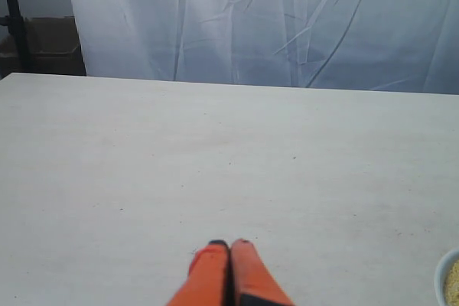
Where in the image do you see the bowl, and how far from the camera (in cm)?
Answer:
<445, 287>, 29.2cm
